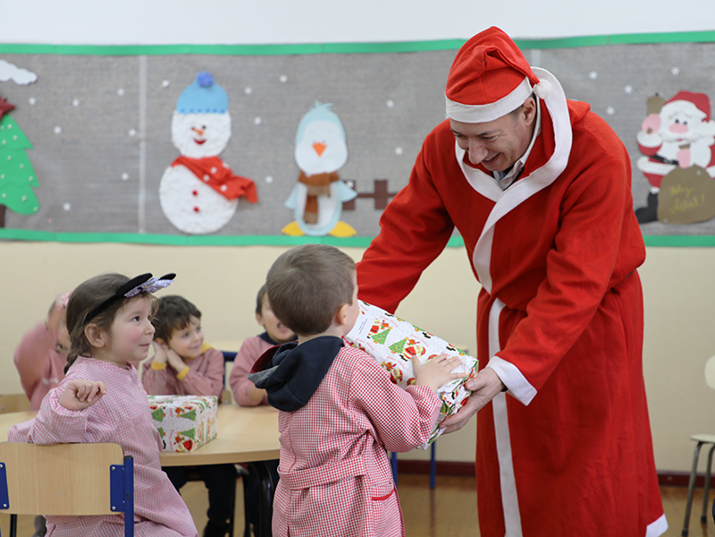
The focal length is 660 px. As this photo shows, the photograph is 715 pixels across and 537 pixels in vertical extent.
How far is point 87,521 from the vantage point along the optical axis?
5.10 ft

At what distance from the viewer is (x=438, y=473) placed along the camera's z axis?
375 centimetres

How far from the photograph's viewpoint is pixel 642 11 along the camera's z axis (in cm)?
351

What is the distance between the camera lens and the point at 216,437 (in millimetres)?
1864

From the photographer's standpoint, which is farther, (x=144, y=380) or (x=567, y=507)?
(x=144, y=380)

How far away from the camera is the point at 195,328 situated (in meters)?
2.60

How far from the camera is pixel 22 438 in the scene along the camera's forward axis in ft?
5.51

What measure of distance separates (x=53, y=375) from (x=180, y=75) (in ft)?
6.36

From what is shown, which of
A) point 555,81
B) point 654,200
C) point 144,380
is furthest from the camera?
point 654,200

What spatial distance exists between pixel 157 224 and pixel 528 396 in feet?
9.69

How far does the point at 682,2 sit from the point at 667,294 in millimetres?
1541

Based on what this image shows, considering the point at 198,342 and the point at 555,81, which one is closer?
the point at 555,81

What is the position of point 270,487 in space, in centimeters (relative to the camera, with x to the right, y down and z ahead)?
(-24, 61, 183)

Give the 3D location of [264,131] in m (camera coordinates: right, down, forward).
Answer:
(-0.52, -0.78, 3.73)

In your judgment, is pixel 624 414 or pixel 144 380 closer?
pixel 624 414

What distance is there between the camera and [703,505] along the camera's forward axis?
3.13 meters

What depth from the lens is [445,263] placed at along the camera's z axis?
12.1 ft

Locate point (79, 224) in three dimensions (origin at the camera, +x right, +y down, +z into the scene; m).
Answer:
(-1.63, -0.26, 3.86)

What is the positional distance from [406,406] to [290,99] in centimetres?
283

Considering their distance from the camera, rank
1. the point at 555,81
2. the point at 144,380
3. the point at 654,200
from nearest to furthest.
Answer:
the point at 555,81 < the point at 144,380 < the point at 654,200

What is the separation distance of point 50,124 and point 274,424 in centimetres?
272

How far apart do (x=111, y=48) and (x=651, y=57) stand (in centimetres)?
299

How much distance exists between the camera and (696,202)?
3447 mm
